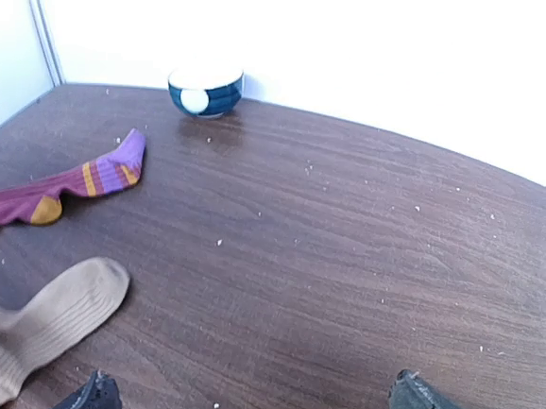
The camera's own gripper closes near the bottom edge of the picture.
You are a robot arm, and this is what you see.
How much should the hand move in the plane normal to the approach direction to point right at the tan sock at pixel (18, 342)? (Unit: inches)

left 8.4 in and down 4.0 in

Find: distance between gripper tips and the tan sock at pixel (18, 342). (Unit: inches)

approximately 10.1 in

